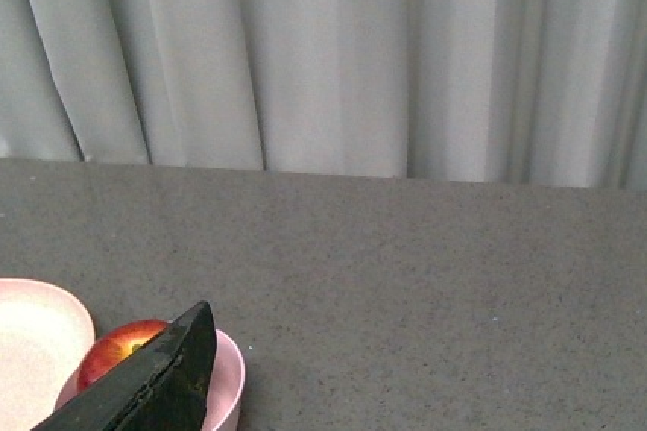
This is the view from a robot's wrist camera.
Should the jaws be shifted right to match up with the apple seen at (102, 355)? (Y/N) N
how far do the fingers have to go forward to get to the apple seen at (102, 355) 7.9 in
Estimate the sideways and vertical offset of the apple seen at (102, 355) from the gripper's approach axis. 7.9 in to the left, then 8.7 in down
